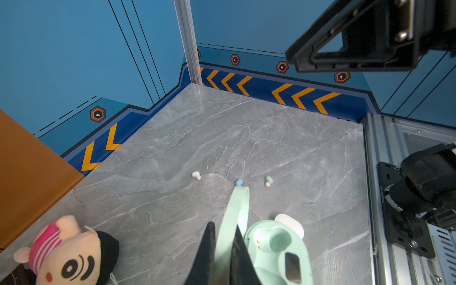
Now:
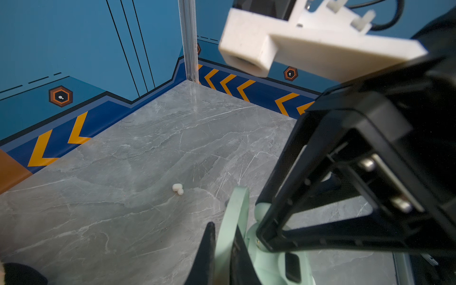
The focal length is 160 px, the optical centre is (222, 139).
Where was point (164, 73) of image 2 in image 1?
[171, 80]
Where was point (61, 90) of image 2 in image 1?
[98, 109]
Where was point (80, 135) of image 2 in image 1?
[113, 142]
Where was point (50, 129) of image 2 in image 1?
[93, 141]
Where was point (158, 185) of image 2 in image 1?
[180, 174]
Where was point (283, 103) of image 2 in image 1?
[279, 93]
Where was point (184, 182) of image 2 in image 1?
[200, 170]
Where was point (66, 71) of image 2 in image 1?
[99, 94]
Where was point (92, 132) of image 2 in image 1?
[121, 139]
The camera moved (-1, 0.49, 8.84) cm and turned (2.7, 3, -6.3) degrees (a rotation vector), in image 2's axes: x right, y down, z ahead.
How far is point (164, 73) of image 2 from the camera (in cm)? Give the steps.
Match in image 1: (171, 80)
Lens distortion: small
With the camera's turn undone = (171, 80) rotated by (-2.7, -3, 6.3) degrees = (169, 82)
Shift in y = 82 − 73 = 9 px, too small to triangulate
Estimated depth ≈ 62.4 cm
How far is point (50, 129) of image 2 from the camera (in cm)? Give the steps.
Match in image 1: (93, 141)
Lens distortion: small
With the camera's turn undone = (93, 141) rotated by (-2.7, -3, 6.3) degrees = (79, 134)
Shift in x = 79 − 50 = 29 px
Pixels from centre = 79 − 222 = -143 px
Depth = (focal length × move right − pixels from centre × move ahead) / shift = (160 × (-1) − (-143) × 8.84) / 29 = (-160 − (-1264.12)) / 29 = 1104.12 / 29 = 38.1 cm
